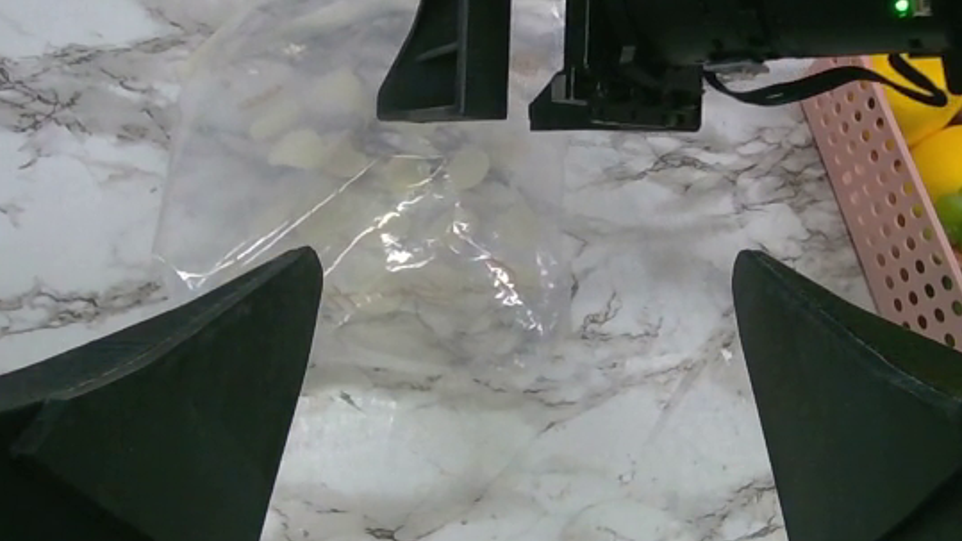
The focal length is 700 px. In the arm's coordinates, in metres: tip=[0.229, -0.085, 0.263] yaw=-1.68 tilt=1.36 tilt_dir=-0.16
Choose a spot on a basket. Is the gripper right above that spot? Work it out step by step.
Basket: pixel (918, 288)
Going straight down, the gripper lands at: (437, 430)
Offset right in the image ≈ 0.275 m
Offset up in the image ≈ 0.080 m
Image right, in the arm's axes = (cos(yaw), sin(yaw)) = (cos(-1.68), sin(-1.68)) = (-0.109, -0.994)
Image up, in the arm's axes = (-sin(yaw), cos(yaw)) = (0.994, -0.109)
Move = offset right × image right + offset up × image up = 0.275 × (-0.109, -0.994) + 0.080 × (0.994, -0.109) = (0.050, -0.282) m
Target = tip + move = (0.229, -0.085) + (0.050, -0.282) = (0.279, -0.367) m
Distance to move = √(0.050² + (-0.282)²) = 0.286 m
Lined up (within 0.02 m)? 0.286 ≥ 0.02, so no
